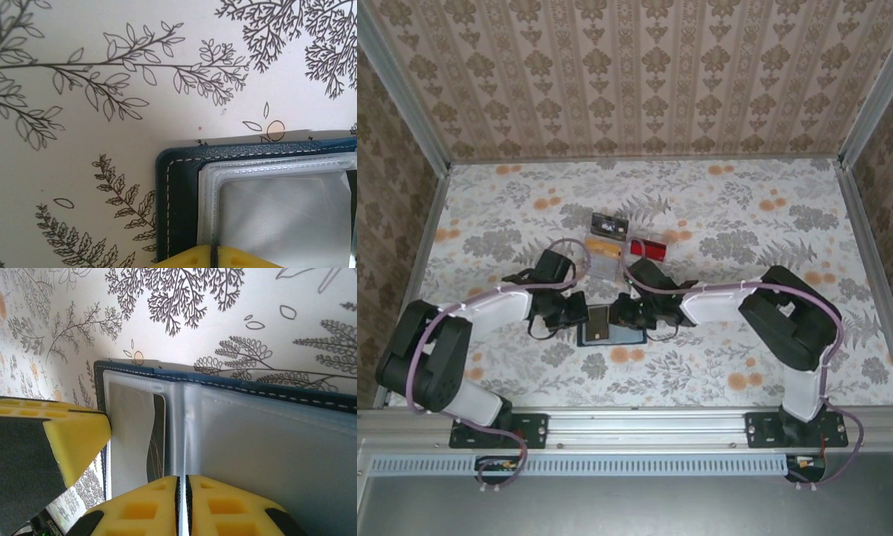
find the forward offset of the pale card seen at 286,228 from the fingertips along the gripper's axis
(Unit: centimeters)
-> 1.2 cm
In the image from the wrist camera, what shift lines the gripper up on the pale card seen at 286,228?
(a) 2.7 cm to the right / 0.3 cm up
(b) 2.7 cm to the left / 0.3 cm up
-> a
